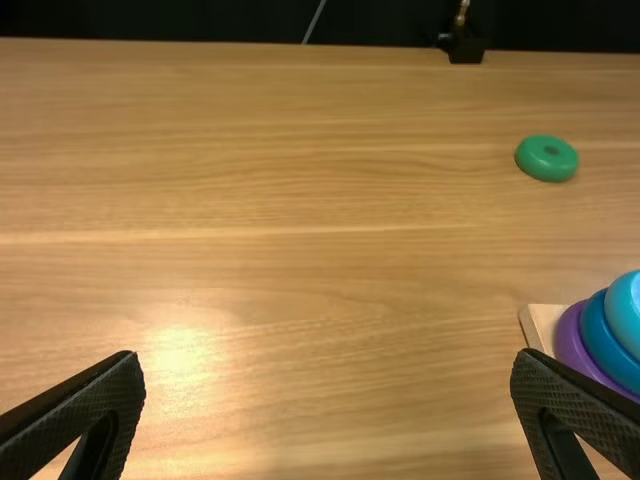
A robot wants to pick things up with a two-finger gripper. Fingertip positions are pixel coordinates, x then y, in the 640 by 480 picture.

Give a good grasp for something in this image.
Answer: [[505, 147], [584, 180]]

